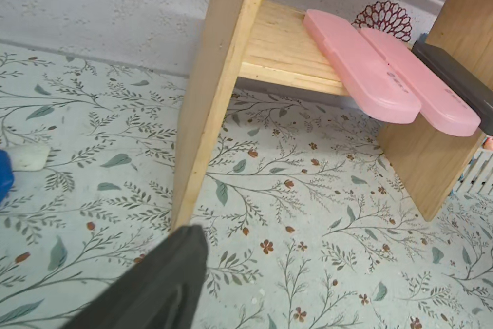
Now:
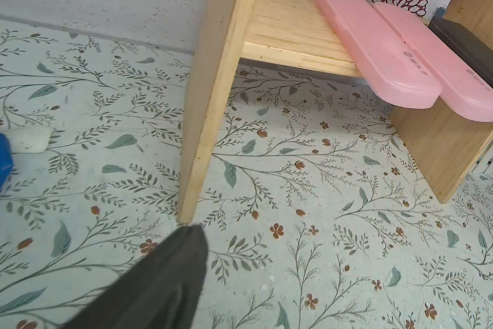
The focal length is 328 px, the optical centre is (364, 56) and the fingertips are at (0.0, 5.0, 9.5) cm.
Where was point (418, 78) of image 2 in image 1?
[400, 96]
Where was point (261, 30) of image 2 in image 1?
[256, 52]
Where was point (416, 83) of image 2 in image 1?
[398, 100]
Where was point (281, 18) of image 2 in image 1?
[274, 41]
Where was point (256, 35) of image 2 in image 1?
[252, 56]
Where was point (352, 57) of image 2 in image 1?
[340, 77]
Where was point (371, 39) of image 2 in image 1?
[357, 61]
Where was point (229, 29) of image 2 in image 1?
[229, 50]
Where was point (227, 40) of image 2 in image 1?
[226, 61]
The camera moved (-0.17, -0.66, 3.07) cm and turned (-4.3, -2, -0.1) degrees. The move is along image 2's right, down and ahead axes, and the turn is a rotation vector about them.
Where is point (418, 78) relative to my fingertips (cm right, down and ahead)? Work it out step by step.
In image 1: (400, 96)
Lens distortion: small
With the camera's turn undone = (400, 96) rotated by (4.3, 2, 0.1) degrees = (411, 71)
Shift in x = 411 - 418 = -7 px, too small to triangulate
Estimated depth ≈ 31.0 cm
Right of the camera = (x - centre x) * depth / focal length = (418 - 364) * 31.0 / 328 = 5.1 cm
Down from the camera = (y - centre y) * depth / focal length = (78 - 56) * 31.0 / 328 = 2.1 cm
Offset = (right, down, depth) - fingertips = (5.1, 2.1, 31.0) - (0.0, 5.0, 9.5) = (5.1, -2.9, 21.5) cm
If I closed now, would that point be between the fingertips? no
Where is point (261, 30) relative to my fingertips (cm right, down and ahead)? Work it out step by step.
In image 1: (256, 52)
Lens distortion: small
With the camera's turn undone = (256, 52) rotated by (4.3, 2, 0.1) degrees = (268, 27)
Shift in x = 268 - 261 = 7 px, too small to triangulate
Estimated depth ≈ 29.3 cm
Right of the camera = (x - centre x) * depth / focal length = (261 - 364) * 29.3 / 328 = -9.2 cm
Down from the camera = (y - centre y) * depth / focal length = (30 - 56) * 29.3 / 328 = -2.3 cm
Offset = (right, down, depth) - fingertips = (-9.2, -2.3, 29.3) - (0.0, 5.0, 9.5) = (-9.2, -7.3, 19.8) cm
If I closed now, would that point be between the fingertips? no
